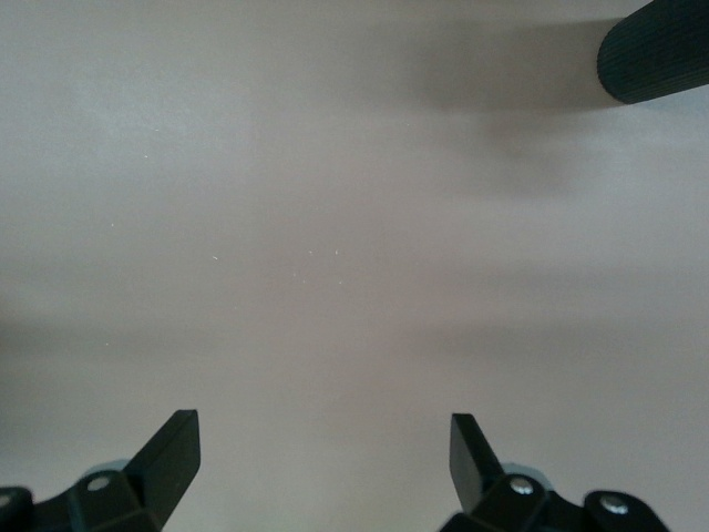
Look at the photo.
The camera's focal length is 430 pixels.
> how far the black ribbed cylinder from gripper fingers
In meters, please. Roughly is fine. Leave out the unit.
0.45
